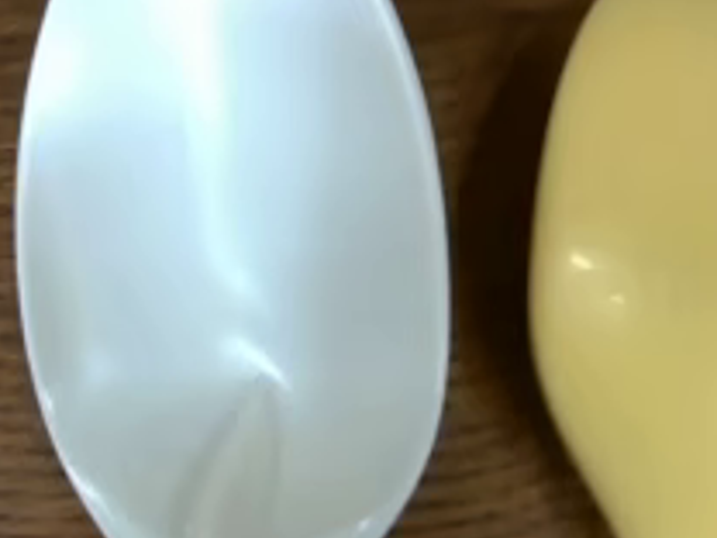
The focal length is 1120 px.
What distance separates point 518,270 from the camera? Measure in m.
Roughly 0.102 m.
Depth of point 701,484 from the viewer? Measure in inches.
3.6 in.
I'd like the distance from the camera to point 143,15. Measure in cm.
Looks like 9.2 cm.
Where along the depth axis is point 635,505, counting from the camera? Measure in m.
Maybe 0.092 m.
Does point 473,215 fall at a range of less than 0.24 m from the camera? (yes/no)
yes
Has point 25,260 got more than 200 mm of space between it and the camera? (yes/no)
no
